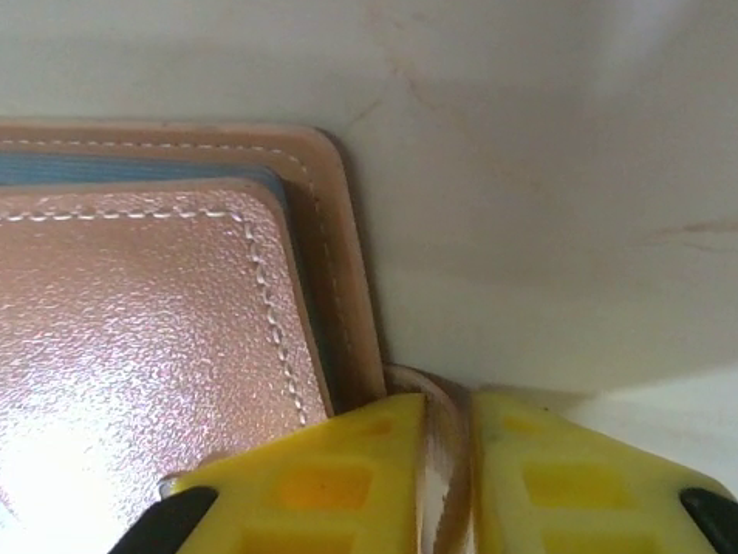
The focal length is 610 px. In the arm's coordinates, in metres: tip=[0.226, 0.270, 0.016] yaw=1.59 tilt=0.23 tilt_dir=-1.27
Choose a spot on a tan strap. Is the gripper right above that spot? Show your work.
Tan strap: pixel (446, 469)
Going straight down, the gripper lands at: (448, 423)
Gap right in the picture ≈ 0.001 m
Gap up in the picture ≈ -0.004 m
Picture right, in the arm's axes = (cos(yaw), sin(yaw)) = (cos(1.59), sin(1.59)) = (-0.019, 1.000)
Picture up, in the arm's axes = (-sin(yaw), cos(yaw)) = (-1.000, -0.019)
Move = gap right × picture right + gap up × picture up = 0.001 × (-0.019, 1.000) + (-0.004) × (-1.000, -0.019) = (0.004, 0.001) m
New position = tip + move = (0.226, 0.270) + (0.004, 0.001) = (0.230, 0.271) m
Length of the move = √(0.004² + 0.001²) = 0.004 m
Lined up (within 0.02 m)? 0.004 < 0.02, so yes
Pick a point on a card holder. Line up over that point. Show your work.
Card holder: pixel (118, 314)
Going straight down, the gripper lands at: (448, 423)
Gap right in the picture ≈ -0.041 m
Gap up in the picture ≈ 0.025 m
Picture right, in the arm's axes = (cos(yaw), sin(yaw)) = (cos(1.59), sin(1.59)) = (-0.019, 1.000)
Picture up, in the arm's axes = (-sin(yaw), cos(yaw)) = (-1.000, -0.019)
Move = gap right × picture right + gap up × picture up = -0.041 × (-0.019, 1.000) + 0.025 × (-1.000, -0.019) = (-0.024, -0.041) m
New position = tip + move = (0.226, 0.270) + (-0.024, -0.041) = (0.202, 0.229) m
Length of the move = √((-0.024)² + (-0.041)²) = 0.048 m
Lined up already (within 0.02 m)? 0.048 ≥ 0.02, so no
